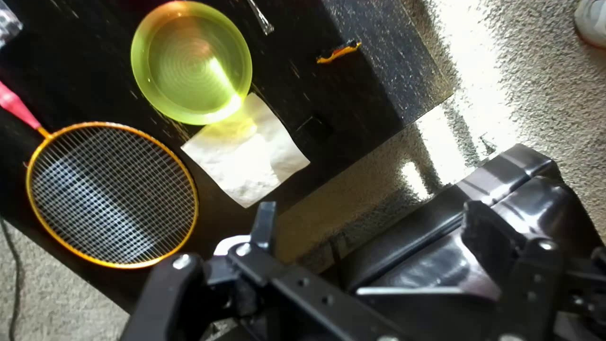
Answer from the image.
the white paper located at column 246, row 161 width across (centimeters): 16.4
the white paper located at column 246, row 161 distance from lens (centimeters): 62.7
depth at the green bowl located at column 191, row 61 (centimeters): 55.6
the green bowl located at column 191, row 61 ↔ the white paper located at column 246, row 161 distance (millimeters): 189
